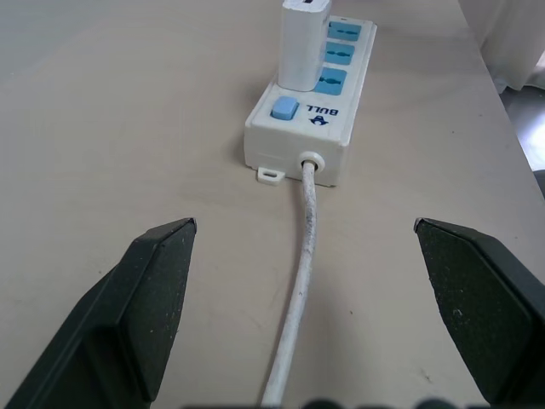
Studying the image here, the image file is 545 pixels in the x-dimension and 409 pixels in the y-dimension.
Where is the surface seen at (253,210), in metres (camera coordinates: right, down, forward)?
(-0.010, 0.002, 0.174)

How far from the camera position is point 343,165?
6.98 inches

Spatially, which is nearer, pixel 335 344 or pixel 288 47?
pixel 335 344

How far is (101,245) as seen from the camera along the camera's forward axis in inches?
6.11

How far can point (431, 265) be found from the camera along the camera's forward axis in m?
0.09

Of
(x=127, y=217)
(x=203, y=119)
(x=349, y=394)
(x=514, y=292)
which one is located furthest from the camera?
(x=203, y=119)

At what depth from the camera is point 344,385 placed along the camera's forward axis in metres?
0.12

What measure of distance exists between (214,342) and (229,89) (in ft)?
0.60

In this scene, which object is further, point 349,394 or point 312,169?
point 312,169

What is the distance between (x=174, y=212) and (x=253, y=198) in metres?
0.04

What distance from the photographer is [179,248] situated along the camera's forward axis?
8.8cm

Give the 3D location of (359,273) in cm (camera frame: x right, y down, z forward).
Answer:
(3.9, 3.1, 15.1)

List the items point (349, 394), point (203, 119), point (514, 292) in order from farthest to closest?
point (203, 119), point (349, 394), point (514, 292)

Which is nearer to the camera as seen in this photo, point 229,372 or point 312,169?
point 229,372

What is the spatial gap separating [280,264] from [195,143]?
3.85 inches

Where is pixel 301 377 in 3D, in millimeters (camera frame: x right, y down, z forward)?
(11, 63, 122)

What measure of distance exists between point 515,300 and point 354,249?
0.10 meters

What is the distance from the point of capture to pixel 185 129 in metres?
0.21

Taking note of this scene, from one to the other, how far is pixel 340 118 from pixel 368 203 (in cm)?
4.8

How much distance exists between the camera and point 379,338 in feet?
0.43

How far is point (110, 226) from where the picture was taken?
16.2cm

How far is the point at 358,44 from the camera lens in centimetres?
23.4

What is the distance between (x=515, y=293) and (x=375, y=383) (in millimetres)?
79
